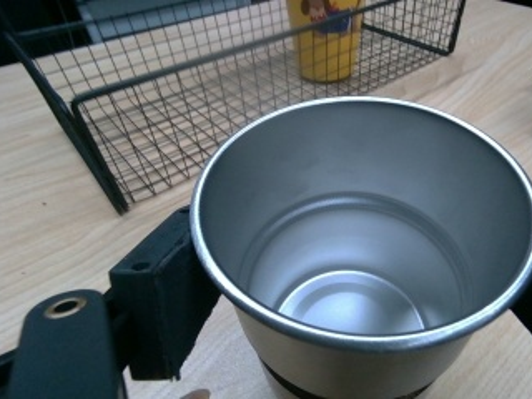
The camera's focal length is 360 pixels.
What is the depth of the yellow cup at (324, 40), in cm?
33.7
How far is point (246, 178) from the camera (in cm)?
9.4
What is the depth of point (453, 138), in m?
0.093
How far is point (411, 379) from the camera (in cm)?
6.6
